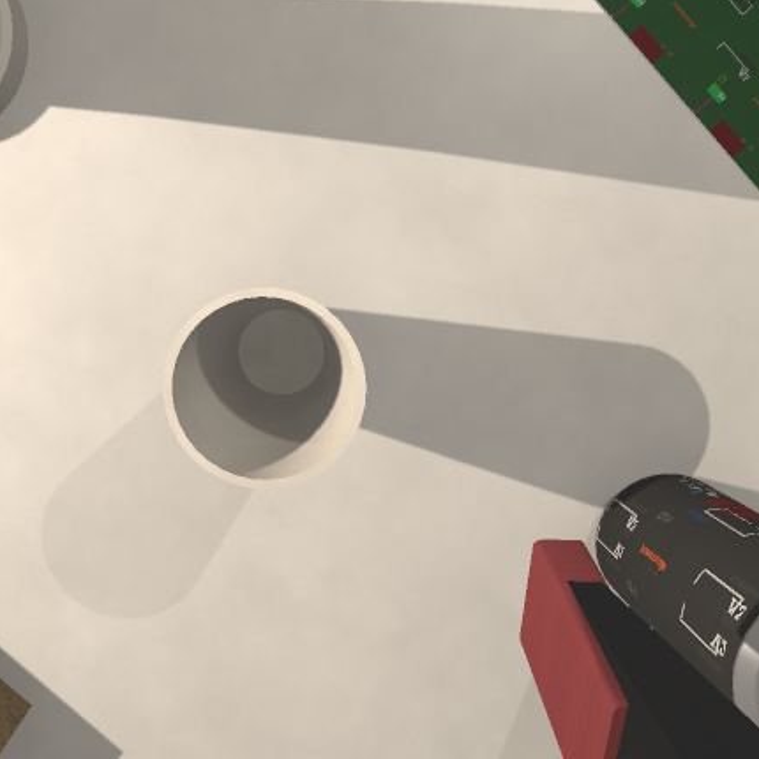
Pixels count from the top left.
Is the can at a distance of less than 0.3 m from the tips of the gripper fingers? yes
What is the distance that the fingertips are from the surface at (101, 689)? 0.288 m in a straight line.
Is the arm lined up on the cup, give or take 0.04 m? no
